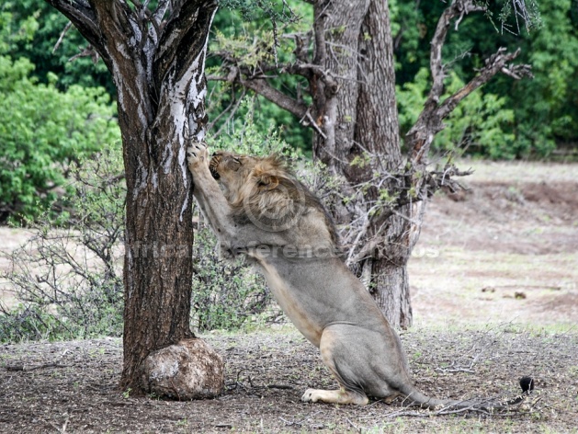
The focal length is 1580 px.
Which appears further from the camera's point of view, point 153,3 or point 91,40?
point 153,3

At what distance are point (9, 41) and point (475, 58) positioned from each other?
24089mm

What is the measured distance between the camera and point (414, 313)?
2925cm

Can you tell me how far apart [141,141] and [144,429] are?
2.39m

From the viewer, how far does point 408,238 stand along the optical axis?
71.9 feet

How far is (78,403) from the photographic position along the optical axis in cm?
1198

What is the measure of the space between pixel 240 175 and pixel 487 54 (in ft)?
177

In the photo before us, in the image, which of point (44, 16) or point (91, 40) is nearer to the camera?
point (91, 40)

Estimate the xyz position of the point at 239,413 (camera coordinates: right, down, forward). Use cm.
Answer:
(-37, 147, 1185)

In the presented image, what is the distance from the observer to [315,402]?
1289cm

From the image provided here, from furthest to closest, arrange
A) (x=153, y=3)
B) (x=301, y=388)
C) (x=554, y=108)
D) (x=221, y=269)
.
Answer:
(x=554, y=108) → (x=153, y=3) → (x=221, y=269) → (x=301, y=388)

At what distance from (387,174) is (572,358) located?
4.55 m

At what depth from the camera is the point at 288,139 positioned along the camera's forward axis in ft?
184

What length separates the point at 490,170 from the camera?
194 ft

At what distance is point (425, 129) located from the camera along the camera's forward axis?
21.5 meters

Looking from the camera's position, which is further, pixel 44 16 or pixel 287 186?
pixel 44 16

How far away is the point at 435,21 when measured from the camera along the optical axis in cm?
6773

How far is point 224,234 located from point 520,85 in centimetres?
5416

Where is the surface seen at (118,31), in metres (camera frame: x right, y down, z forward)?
(-1.25, -1.35, 11.53)

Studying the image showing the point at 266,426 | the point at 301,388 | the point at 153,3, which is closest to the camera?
the point at 266,426

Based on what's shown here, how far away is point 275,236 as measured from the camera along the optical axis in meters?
13.5

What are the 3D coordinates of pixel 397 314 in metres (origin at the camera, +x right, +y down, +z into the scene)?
(1.54, 1.39, 22.43)

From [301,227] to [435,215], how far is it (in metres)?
34.7
